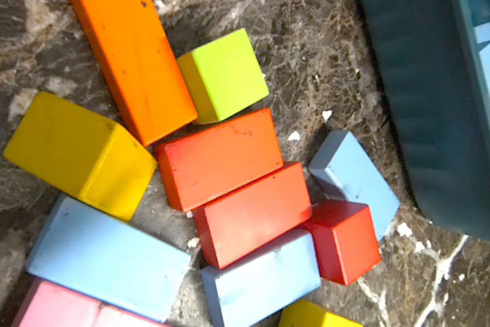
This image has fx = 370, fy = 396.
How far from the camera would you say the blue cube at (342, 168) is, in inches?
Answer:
About 8.2 in
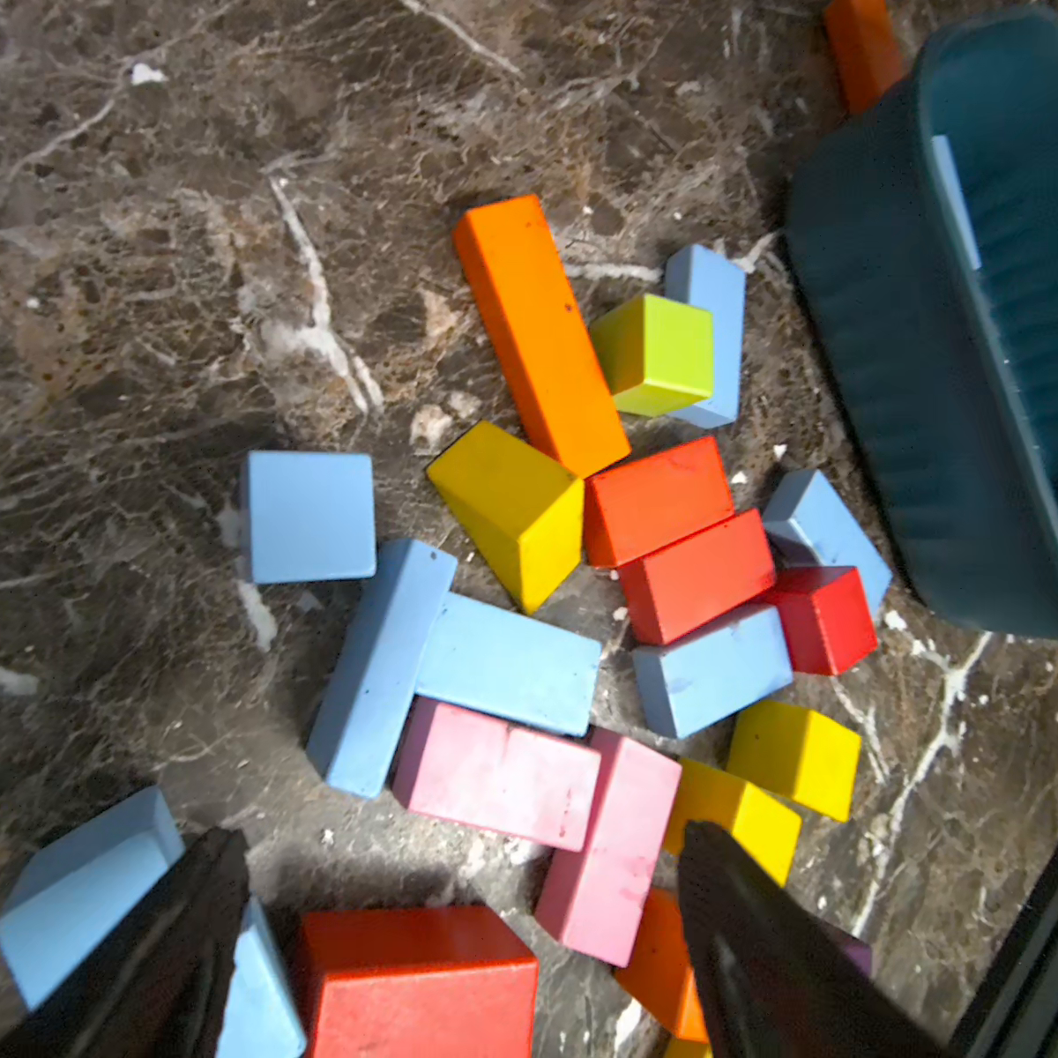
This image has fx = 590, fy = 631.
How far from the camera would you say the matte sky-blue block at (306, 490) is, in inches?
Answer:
About 5.6 in
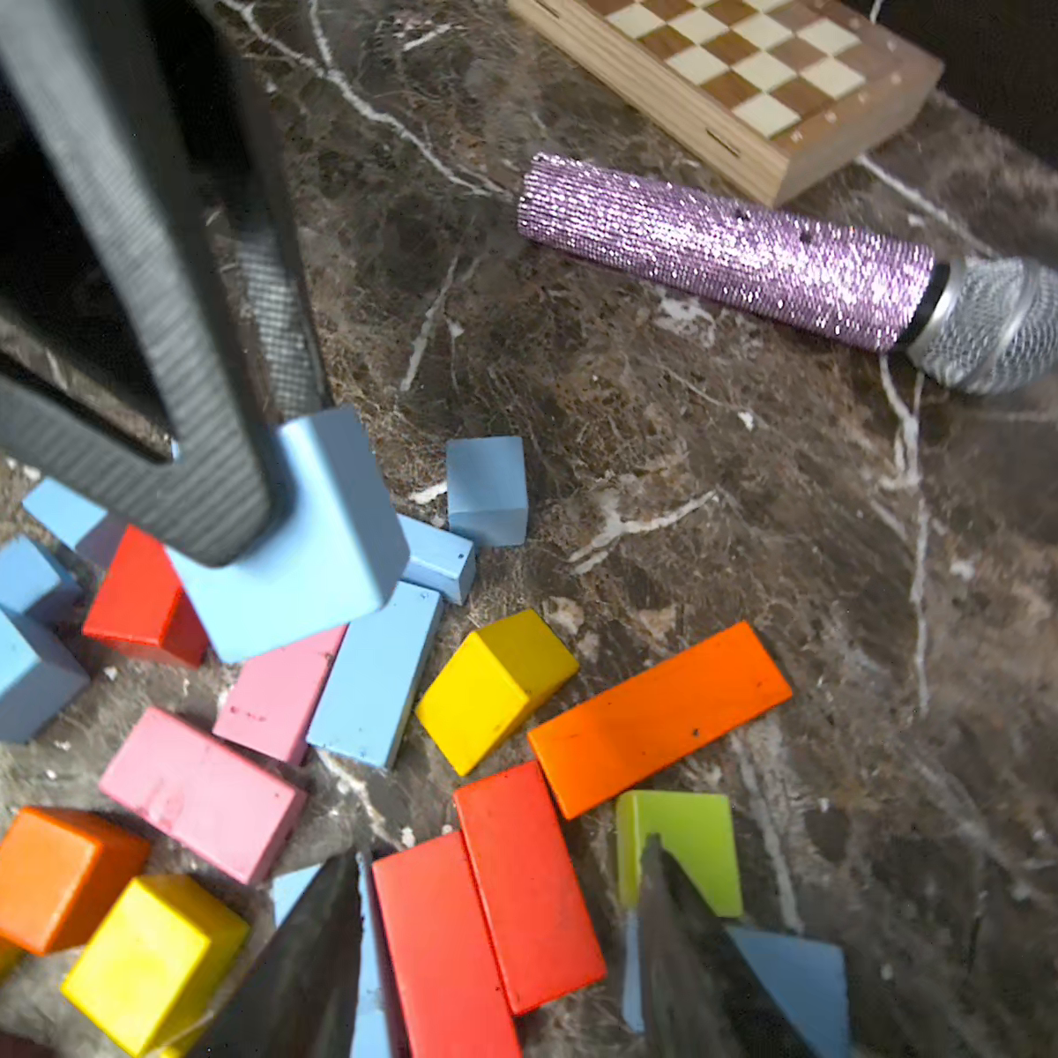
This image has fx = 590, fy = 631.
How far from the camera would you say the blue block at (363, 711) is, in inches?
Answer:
About 7.9 in
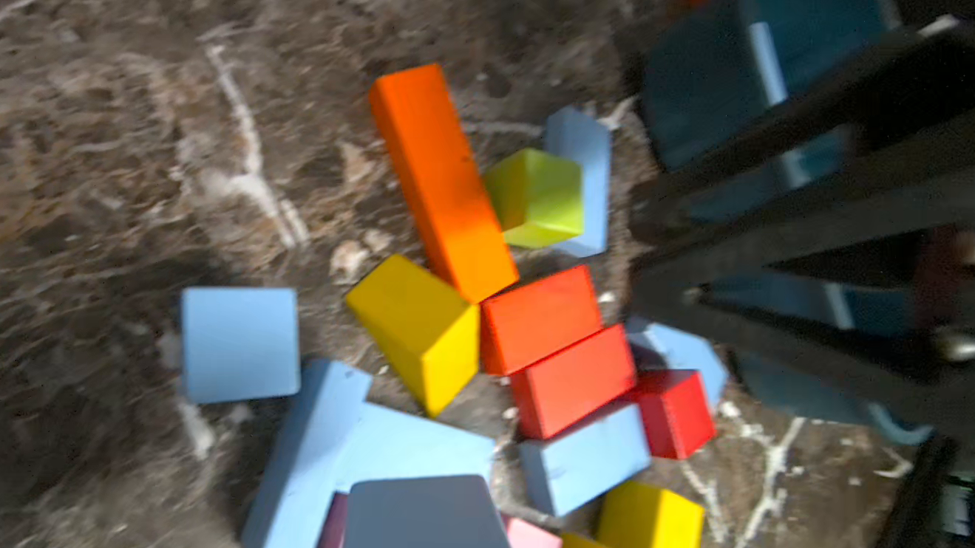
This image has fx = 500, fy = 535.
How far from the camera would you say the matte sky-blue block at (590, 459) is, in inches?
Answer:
About 8.4 in
